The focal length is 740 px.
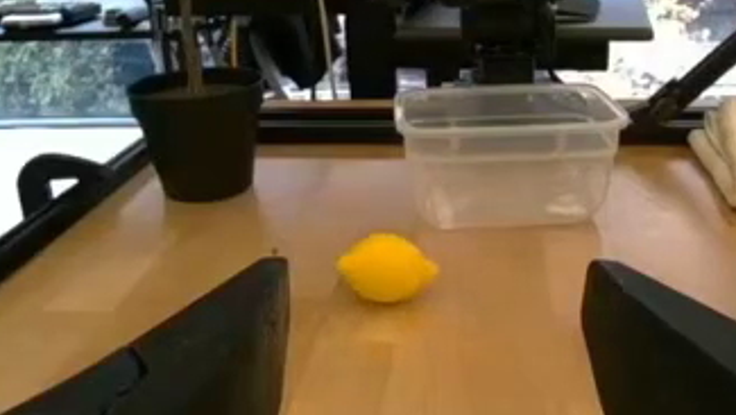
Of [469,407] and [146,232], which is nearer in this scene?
[469,407]

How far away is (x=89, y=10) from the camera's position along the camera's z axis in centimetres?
205.2

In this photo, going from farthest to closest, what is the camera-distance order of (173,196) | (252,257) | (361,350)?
(173,196) → (252,257) → (361,350)

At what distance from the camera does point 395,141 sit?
768mm

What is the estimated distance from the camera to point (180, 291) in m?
0.50

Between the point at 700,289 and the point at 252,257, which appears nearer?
the point at 700,289

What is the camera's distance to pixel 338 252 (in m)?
0.54

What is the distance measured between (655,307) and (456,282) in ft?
1.33

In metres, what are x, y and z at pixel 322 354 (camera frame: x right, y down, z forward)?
(-0.026, 0.083, 0.423)

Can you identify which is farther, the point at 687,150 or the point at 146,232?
the point at 687,150

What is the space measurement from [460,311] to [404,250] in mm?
51

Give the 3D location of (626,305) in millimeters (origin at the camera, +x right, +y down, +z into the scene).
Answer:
(32, 12, 91)

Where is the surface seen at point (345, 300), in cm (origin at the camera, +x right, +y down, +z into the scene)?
(-1.4, 5.9, 47.8)

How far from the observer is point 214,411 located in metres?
0.07

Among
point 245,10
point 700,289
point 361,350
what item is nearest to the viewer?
point 361,350

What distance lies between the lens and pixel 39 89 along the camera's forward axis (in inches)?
127.13

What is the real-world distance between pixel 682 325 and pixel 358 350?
1.157ft

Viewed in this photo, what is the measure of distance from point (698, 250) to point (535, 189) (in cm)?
12.0

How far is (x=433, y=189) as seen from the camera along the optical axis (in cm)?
54.6

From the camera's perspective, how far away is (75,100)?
322.9cm

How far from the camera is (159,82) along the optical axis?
67.1 cm

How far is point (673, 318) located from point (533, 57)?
2.134 ft

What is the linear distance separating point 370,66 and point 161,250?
0.60m
